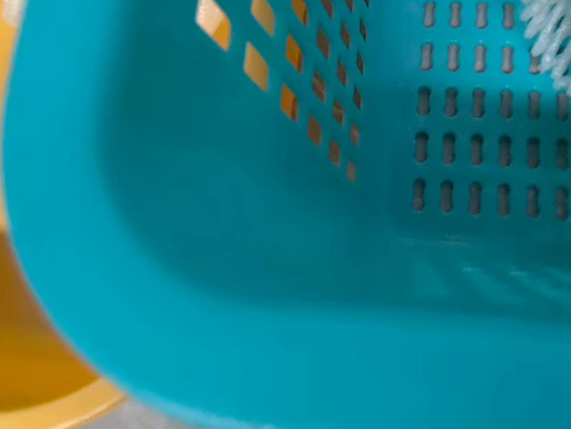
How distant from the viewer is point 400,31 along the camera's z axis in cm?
15.7

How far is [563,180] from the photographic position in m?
0.14

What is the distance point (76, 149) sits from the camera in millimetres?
59

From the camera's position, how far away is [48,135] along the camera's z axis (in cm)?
6.0

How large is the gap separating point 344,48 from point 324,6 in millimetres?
14

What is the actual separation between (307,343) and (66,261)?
28 millimetres

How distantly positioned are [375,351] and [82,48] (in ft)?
0.15

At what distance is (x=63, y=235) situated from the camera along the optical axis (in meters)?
0.06

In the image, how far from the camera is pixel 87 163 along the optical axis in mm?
58

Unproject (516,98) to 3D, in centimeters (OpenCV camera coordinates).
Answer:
(7.3, -3.4, 14.5)

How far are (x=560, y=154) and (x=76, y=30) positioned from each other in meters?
0.13

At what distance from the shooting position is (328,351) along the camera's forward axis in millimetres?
49

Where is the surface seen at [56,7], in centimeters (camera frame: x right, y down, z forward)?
(-2.7, -2.3, 6.4)

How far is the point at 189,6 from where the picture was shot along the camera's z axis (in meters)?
0.07

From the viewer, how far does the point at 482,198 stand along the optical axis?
0.462ft

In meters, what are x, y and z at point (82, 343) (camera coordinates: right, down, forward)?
(-0.021, 0.013, 0.054)
